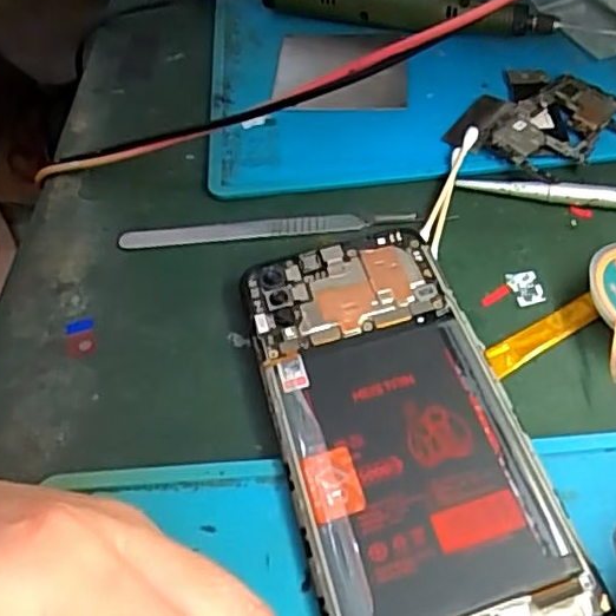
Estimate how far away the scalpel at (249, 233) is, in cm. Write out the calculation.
Endpoints: (116, 242), (417, 216)
True size ~ 12.4 cm
Apparent size = sqrt((417 - 116)**2 + (242 - 216)**2) = 302 px
Focal length ~ 720 px
Depth = focal length * true size / apparent size = 720 * 12.4 / 302 = 29.6 cm
